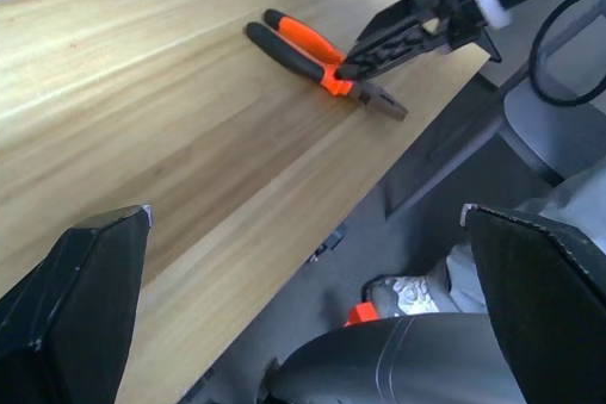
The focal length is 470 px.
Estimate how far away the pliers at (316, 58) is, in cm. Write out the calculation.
Real size ≈ 15.0 cm
Opposite edges: (259, 23), (405, 114)
Size in pixels = √((405 - 259)² + (114 - 23)²) = 172 px
Depth = focal length × real size / size in pixels = 470 × 15.0 / 172 = 41.0 cm
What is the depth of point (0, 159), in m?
0.266
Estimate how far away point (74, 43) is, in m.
0.338
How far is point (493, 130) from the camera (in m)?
0.919
